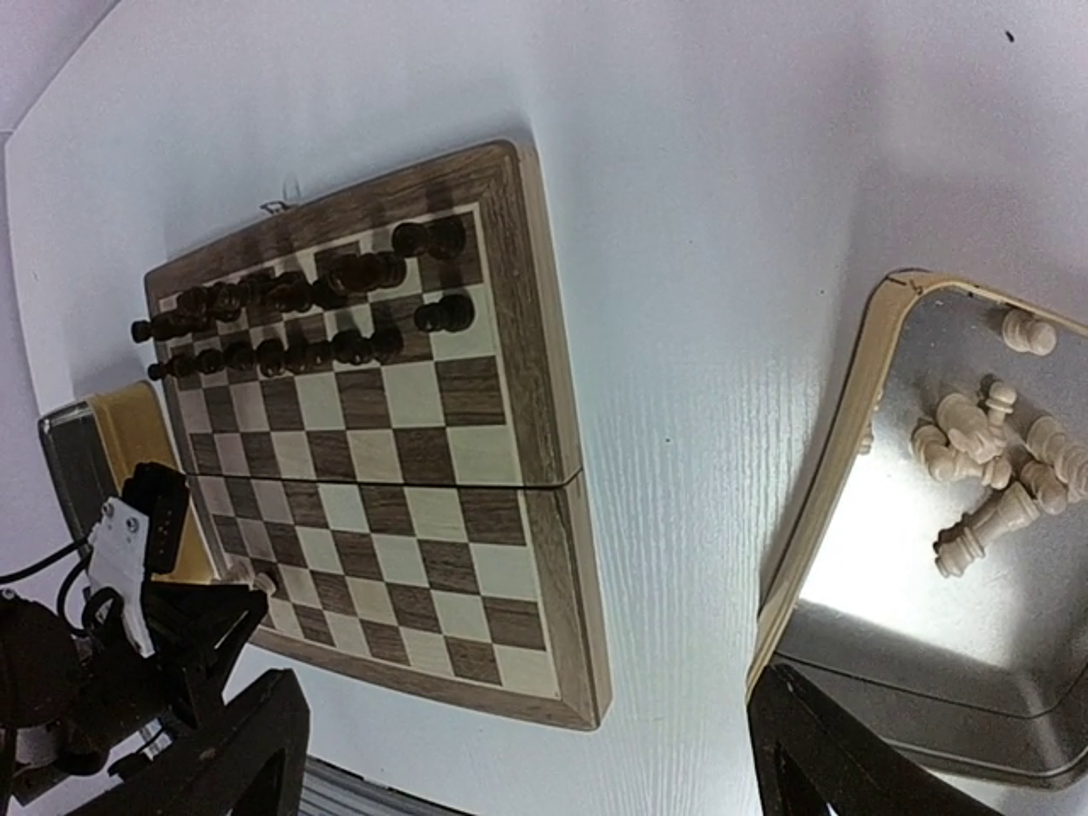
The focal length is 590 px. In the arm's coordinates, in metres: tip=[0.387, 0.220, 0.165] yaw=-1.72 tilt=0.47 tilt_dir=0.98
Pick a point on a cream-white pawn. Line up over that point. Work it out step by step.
Cream-white pawn: at (1010, 510)
Going straight down, the gripper lands at: (692, 435)
Gap right in the image ~ 0.139 m
Gap up in the image ~ -0.012 m
Image right, in the arm's axes = (cos(yaw), sin(yaw)) = (cos(-1.72), sin(-1.72)) = (-0.149, -0.989)
Image up, in the arm's axes = (-sin(yaw), cos(yaw)) = (0.989, -0.149)
Move = gap right * image right + gap up * image up = 0.139 * (-0.149, -0.989) + (-0.012) * (0.989, -0.149) = (-0.033, -0.136) m
Goal = tip + move = (0.387, 0.220) + (-0.033, -0.136) = (0.354, 0.084) m
Distance to move = sqrt((-0.033)**2 + (-0.136)**2) = 0.140 m
Already lined up (within 0.02 m)? 0.140 >= 0.02, so no
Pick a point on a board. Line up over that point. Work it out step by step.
Board: at (405, 493)
Going straight down, the gripper lands at: (692, 435)
Gap right in the image ~ -0.131 m
Gap up in the image ~ -0.037 m
Image right, in the arm's axes = (cos(yaw), sin(yaw)) = (cos(-1.72), sin(-1.72)) = (-0.149, -0.989)
Image up, in the arm's axes = (-sin(yaw), cos(yaw)) = (0.989, -0.149)
Move = gap right * image right + gap up * image up = -0.131 * (-0.149, -0.989) + (-0.037) * (0.989, -0.149) = (-0.017, 0.135) m
Goal = tip + move = (0.387, 0.220) + (-0.017, 0.135) = (0.370, 0.355) m
Distance to move = sqrt((-0.017)**2 + 0.135**2) = 0.136 m
Already lined up (within 0.02 m)? 0.136 >= 0.02, so no
